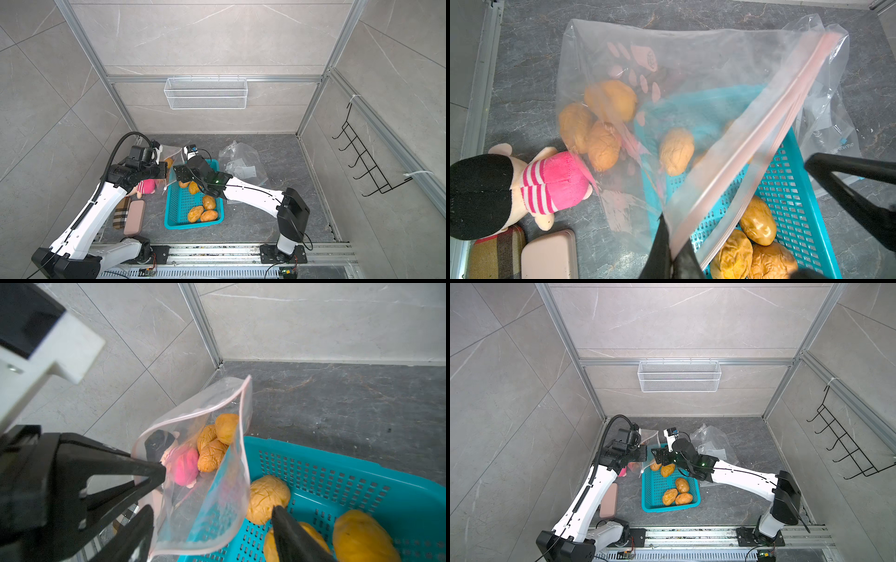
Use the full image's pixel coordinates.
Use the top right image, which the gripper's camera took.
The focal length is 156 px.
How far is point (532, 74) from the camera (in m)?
0.335
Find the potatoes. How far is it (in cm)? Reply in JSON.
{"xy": [605, 145], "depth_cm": 25.8}
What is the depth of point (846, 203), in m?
0.111
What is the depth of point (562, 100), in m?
0.327
